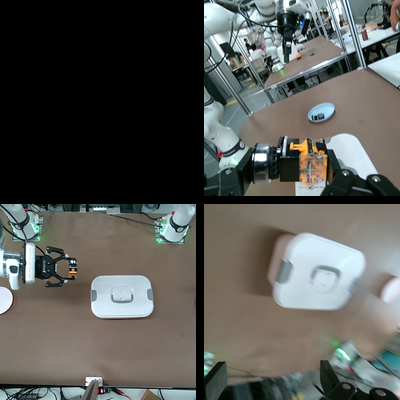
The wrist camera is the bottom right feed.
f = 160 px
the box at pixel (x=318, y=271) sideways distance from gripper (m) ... right: 0.12
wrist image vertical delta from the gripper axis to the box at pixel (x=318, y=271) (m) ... up: 0.13
